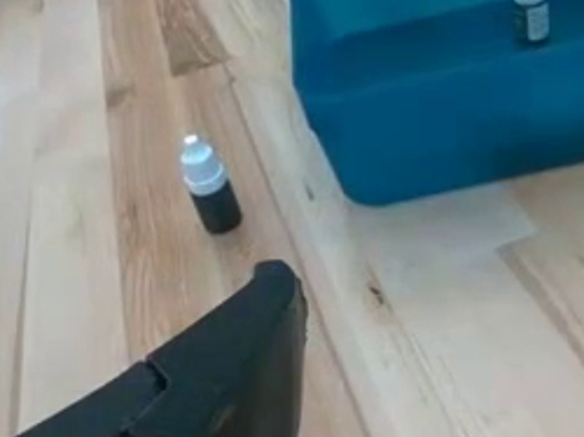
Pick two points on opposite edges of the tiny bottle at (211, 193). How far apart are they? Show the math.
Physical size: about 4.7 cm
Endpoints: (189, 136), (226, 229)
Size in the image = sqrt((226 - 189)^2 + (229 - 136)^2) = 100 px
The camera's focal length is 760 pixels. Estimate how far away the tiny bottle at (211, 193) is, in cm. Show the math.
Depth = focal length * physical size / size in the image = 760 * 4.7 / 100 = 35.7 cm
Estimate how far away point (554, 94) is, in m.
0.314
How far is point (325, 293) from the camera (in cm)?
31.5
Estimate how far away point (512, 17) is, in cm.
45.8
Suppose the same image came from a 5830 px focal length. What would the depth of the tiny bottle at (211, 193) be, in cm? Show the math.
Depth = focal length * physical size / size in the image = 5830 * 4.7 / 100 = 274.0 cm
